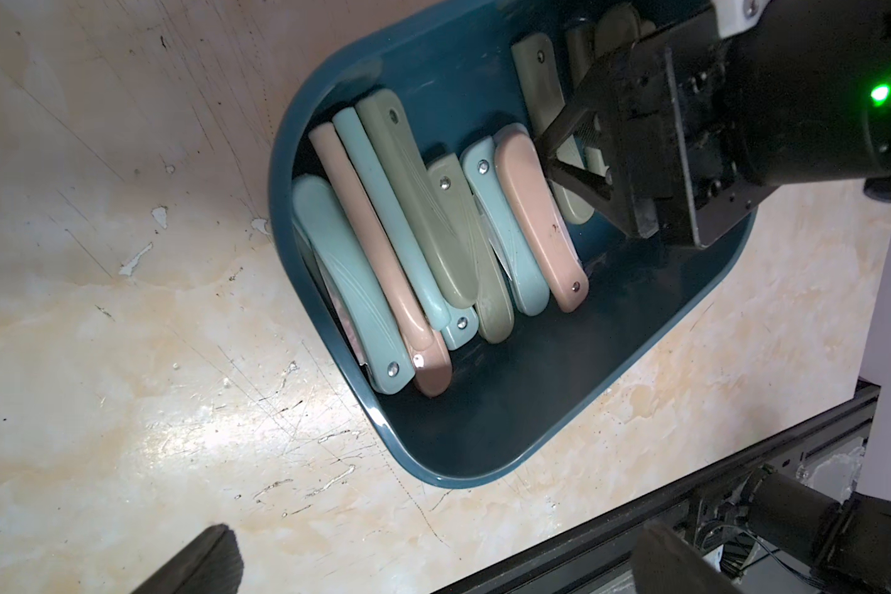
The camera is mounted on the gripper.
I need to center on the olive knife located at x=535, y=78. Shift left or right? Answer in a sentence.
Compared with the jaws, the olive knife located at x=535, y=78 is off to the right.

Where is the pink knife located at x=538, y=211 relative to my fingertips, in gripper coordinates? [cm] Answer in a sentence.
The hand-frame displacement from the fingertips to the pink knife located at x=538, y=211 is 5.6 cm right, 3.6 cm up and 15.3 cm forward.

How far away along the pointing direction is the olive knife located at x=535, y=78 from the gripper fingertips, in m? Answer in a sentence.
The forward offset of the olive knife located at x=535, y=78 from the gripper's fingertips along the approach axis is 0.181 m.

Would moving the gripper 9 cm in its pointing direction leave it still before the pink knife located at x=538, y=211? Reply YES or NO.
YES

